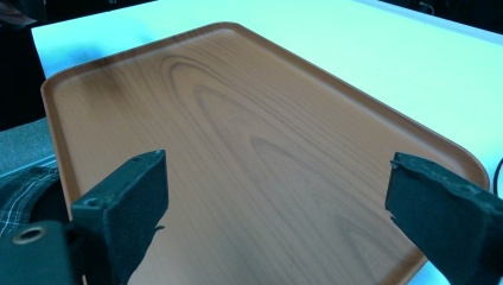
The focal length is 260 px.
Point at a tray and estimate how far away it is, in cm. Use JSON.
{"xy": [237, 147], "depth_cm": 22.6}
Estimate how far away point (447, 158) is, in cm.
20.2
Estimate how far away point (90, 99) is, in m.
0.290
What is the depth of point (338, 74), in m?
0.298
